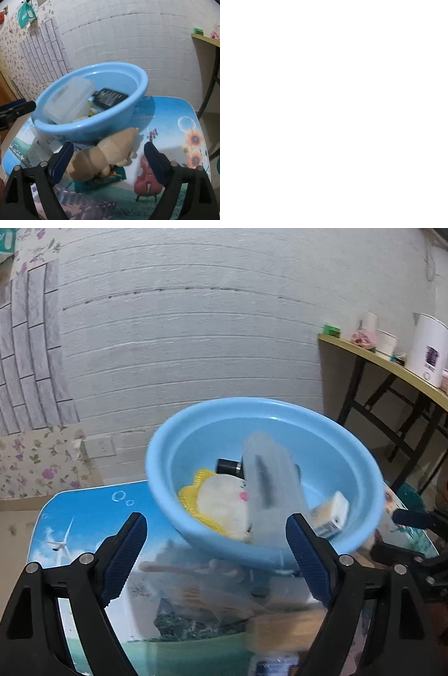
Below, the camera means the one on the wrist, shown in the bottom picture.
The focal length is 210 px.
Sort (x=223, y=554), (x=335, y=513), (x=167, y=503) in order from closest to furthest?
(x=223, y=554)
(x=167, y=503)
(x=335, y=513)

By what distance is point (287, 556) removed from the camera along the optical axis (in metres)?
0.116

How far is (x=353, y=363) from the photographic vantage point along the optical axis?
2.550 feet

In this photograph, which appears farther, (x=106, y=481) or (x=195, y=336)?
(x=106, y=481)

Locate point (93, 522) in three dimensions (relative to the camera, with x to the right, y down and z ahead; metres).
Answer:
(-0.167, 0.090, 0.224)

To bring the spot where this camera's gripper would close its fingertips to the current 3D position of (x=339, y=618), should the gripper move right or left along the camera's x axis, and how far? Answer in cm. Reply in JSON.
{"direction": "right", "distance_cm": 4.1}

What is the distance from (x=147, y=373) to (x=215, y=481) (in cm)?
53.6

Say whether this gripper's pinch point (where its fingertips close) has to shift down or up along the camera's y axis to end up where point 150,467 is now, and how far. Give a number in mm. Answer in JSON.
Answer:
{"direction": "up", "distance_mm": 26}

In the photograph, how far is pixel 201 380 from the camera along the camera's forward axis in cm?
67.5

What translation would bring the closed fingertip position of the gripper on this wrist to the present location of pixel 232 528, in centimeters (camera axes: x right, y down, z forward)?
(1.3, 2.5, 3.8)

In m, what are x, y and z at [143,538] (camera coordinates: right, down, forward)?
(-0.041, 0.045, 0.097)

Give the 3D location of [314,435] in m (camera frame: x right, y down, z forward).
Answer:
(0.133, -0.026, 0.289)

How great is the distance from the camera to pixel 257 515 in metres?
0.164

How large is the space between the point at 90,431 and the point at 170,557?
0.648 meters

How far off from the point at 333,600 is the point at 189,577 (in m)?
0.169

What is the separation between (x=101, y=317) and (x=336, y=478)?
68.4cm

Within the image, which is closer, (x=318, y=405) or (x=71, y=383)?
(x=71, y=383)

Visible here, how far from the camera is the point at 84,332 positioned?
1.475 feet

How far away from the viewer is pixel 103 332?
18.74 inches

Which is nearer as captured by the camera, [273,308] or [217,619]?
[217,619]

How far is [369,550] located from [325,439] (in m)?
0.167

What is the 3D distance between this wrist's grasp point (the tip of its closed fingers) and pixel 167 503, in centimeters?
3.8

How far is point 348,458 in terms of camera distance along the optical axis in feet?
0.786

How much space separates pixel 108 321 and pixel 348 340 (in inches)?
33.16

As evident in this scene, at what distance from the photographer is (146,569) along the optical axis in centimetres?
18.6

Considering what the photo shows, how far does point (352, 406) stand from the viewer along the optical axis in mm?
745

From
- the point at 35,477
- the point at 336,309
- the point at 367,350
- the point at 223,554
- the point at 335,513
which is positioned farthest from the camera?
the point at 35,477
